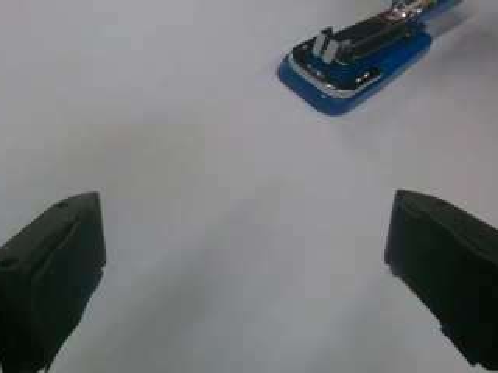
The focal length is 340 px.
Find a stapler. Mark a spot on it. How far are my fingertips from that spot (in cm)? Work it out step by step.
Where the fingertips would meet: pixel (242, 205), depth ~ 11.2 cm
Stapler: pixel (336, 69), depth ~ 21.8 cm
Forward = object depth - fingertip depth = 21.8 - 11.2 = 10.6 cm
Right of the fingertips ~ 7.2 cm
Down from the fingertips ~ -8.3 cm
Straight-line distance = sqrt(forward**2 + right**2 + down**2) = sqrt(10.6**2 + 7.2**2 + (-8.3)**2) = 15.3 cm
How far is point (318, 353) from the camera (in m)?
0.136
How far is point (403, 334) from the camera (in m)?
0.144
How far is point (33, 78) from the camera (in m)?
0.209
